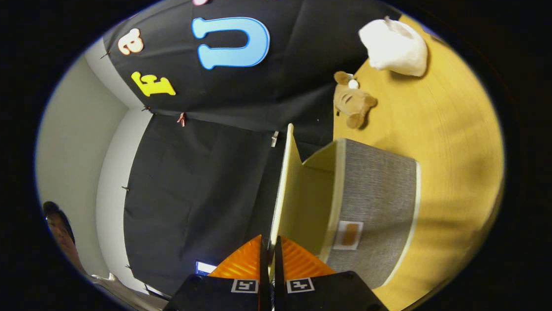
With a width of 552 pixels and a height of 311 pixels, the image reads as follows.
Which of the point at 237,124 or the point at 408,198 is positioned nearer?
the point at 408,198

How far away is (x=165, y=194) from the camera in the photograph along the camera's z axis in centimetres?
91.9

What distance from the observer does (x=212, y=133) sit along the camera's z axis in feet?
3.58

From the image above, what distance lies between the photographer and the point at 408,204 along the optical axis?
0.15m

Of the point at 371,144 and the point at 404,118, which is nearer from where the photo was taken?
the point at 404,118

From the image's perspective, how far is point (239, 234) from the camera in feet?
2.76

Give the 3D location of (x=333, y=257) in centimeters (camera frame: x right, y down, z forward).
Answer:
(5.9, 11.4, 12.3)

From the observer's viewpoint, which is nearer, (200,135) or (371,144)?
(371,144)

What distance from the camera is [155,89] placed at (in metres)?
0.81

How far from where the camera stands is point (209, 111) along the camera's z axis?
1060mm

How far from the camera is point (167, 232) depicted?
816mm

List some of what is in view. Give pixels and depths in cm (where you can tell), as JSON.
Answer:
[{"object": "person", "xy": [58, 230]}, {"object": "small brown plush bear", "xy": [352, 101], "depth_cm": 38.5}, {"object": "wooden table", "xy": [454, 133]}, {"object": "storage box", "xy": [376, 198], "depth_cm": 14.8}]

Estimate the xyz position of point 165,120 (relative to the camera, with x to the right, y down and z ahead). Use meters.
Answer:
(-0.959, -0.373, 1.152)

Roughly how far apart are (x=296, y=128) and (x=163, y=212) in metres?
1.13

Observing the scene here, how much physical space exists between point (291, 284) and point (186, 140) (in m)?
1.25

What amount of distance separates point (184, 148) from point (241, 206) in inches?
25.27

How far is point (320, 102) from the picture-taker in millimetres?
779

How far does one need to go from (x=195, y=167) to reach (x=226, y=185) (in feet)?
0.88
